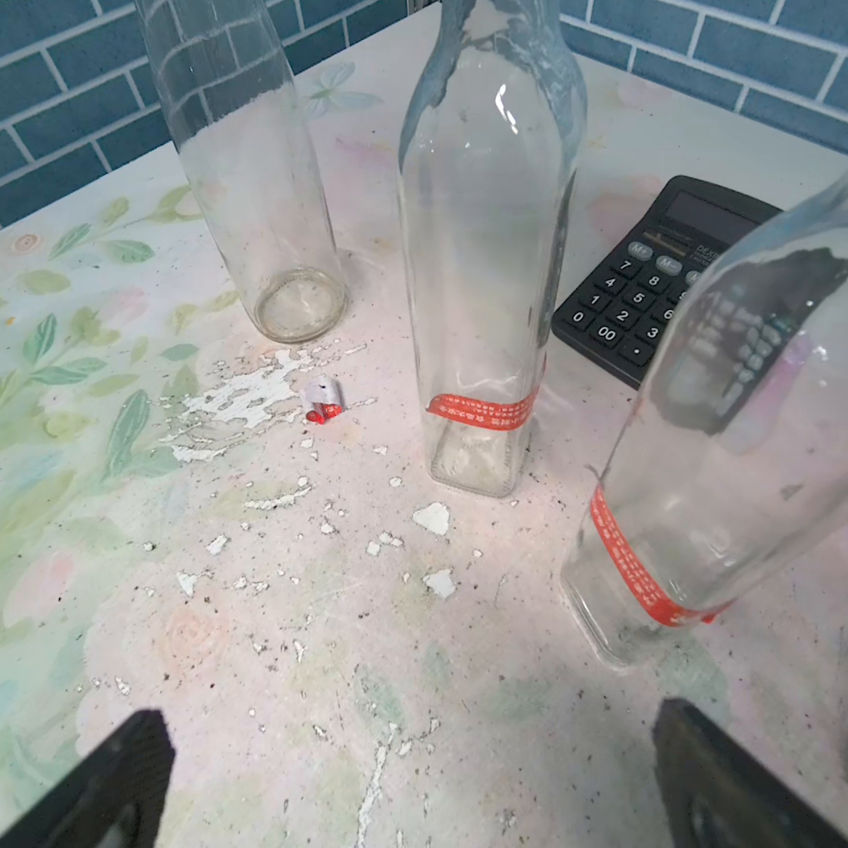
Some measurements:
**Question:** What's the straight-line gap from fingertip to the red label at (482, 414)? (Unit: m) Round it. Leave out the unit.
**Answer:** 0.16

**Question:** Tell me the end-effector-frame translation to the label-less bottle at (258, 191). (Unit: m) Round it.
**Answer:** 0.08 left, 0.07 up and 0.26 forward

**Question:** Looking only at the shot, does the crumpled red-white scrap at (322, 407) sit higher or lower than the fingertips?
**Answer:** higher

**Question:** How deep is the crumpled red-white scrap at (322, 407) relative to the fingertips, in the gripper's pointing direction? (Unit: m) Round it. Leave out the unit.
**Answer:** 0.25

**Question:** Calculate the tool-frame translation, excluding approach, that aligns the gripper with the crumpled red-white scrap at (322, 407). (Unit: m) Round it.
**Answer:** 0.05 left and 0.06 down

